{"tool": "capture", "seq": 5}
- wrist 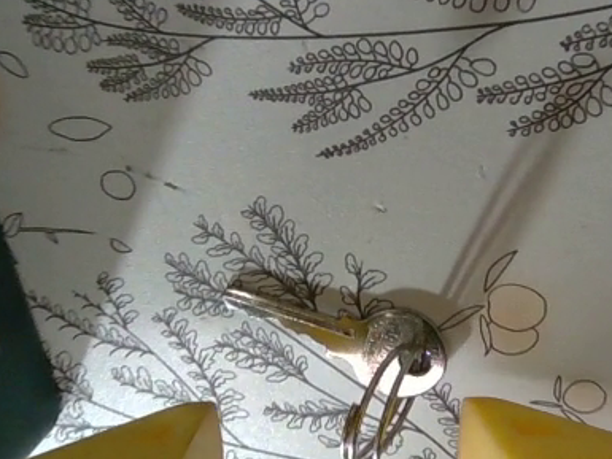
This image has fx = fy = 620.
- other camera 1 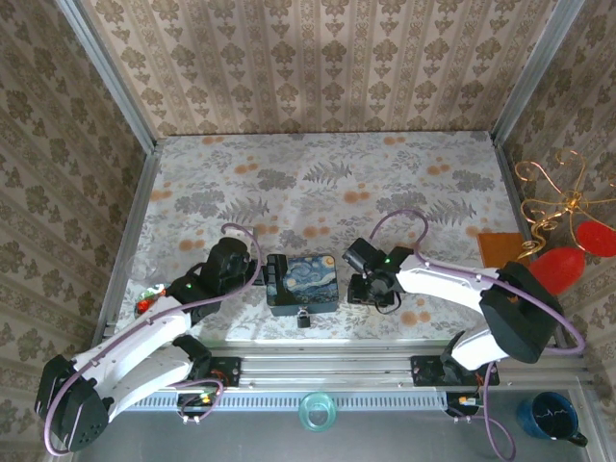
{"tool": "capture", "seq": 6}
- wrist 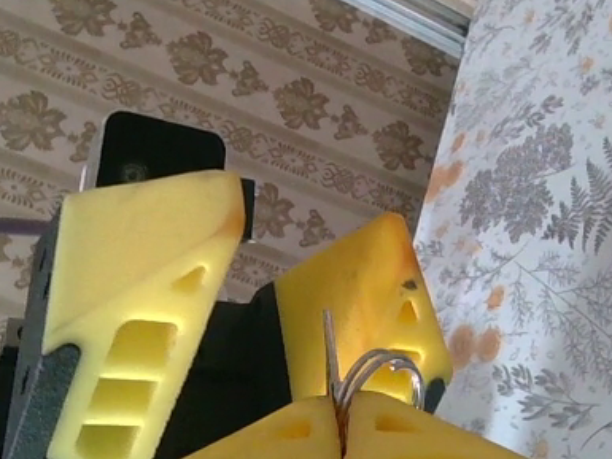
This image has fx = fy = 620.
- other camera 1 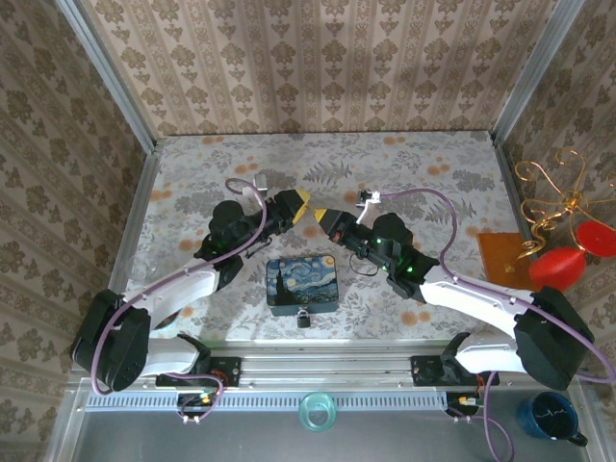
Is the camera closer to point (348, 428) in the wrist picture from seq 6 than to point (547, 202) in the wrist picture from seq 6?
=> Yes
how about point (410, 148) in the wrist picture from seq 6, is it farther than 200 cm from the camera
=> No
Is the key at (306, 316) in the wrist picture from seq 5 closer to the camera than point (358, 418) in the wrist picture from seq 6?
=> No
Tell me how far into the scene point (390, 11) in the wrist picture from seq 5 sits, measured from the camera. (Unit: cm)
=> 8.5
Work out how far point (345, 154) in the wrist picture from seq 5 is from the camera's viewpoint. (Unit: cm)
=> 9.5
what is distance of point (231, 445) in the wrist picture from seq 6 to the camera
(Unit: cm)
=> 7.8
